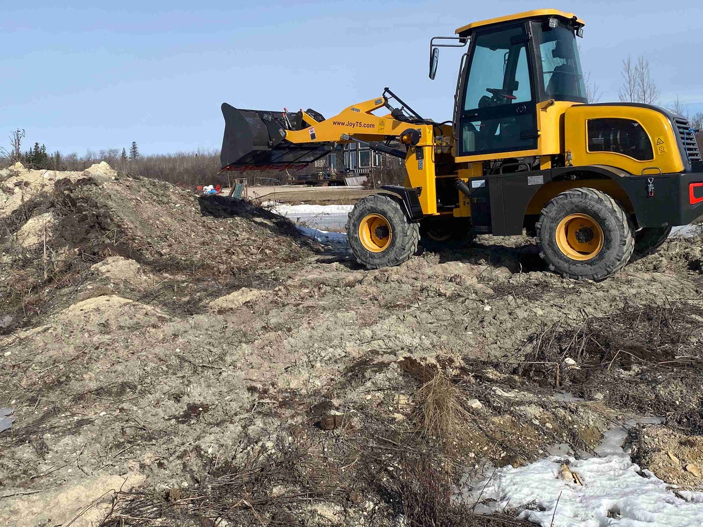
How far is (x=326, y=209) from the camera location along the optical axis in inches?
891

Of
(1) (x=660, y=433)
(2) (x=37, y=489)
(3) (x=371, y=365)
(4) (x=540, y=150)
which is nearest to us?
(2) (x=37, y=489)

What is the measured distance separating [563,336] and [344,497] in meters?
3.19

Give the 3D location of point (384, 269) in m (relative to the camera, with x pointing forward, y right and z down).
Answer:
(8.79, 0.43, 0.07)

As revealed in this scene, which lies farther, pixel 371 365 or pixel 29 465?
pixel 371 365

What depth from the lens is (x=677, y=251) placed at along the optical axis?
8.79 m

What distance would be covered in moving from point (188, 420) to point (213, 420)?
0.17 m

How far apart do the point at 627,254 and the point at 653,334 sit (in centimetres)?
146

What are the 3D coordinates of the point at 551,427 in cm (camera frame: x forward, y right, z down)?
(466, 133, 109)

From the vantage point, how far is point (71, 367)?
5.65 m

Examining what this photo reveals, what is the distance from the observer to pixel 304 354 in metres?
5.80

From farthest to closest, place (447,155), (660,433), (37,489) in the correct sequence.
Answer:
1. (447,155)
2. (660,433)
3. (37,489)

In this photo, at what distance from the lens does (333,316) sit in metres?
6.67

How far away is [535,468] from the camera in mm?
4134

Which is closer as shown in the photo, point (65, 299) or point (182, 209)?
point (65, 299)

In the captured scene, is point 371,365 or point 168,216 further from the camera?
point 168,216

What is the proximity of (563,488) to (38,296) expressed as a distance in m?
7.21

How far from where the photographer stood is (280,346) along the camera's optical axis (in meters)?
5.96

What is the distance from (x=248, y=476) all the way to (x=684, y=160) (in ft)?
19.6

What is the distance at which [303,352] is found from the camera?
5847mm

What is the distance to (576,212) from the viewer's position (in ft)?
25.1

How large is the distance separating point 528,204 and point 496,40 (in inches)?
79.2

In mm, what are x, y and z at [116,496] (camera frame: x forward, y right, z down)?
(3647, -1260, 1248)
